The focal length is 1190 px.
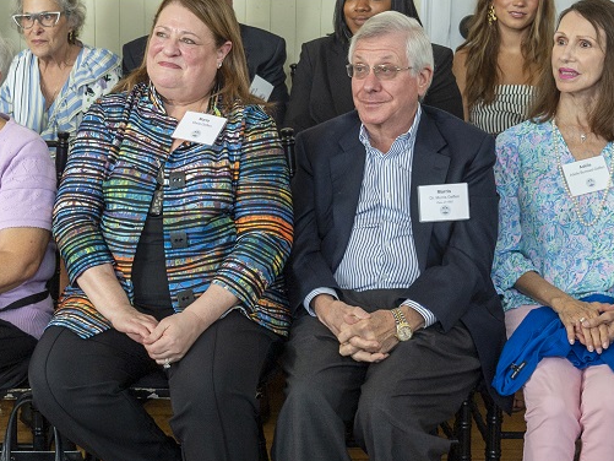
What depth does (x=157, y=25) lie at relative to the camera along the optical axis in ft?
9.24

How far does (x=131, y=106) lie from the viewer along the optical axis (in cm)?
281

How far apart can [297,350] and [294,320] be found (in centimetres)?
15

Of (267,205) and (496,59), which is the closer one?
(267,205)

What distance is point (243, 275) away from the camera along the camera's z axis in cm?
264

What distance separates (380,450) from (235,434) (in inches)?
11.9

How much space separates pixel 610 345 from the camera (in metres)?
2.66

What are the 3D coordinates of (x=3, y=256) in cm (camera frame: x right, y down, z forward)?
(-70, 6, 273)

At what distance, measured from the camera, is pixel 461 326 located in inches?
106

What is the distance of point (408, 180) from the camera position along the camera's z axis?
9.20 ft

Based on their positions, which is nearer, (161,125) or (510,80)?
(161,125)

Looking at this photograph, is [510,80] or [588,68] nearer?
[588,68]

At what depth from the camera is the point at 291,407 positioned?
250cm

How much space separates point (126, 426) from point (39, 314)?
43cm

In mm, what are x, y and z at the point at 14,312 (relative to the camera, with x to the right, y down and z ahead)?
(-687, 191, 2776)

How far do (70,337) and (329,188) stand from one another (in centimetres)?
70

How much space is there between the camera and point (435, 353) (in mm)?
2605

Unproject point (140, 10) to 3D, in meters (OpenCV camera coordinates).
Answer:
(-0.70, -0.92, 4.96)

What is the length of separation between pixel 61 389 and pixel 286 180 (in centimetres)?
71

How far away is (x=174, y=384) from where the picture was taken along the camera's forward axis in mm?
2534

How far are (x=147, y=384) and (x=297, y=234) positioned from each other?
51cm
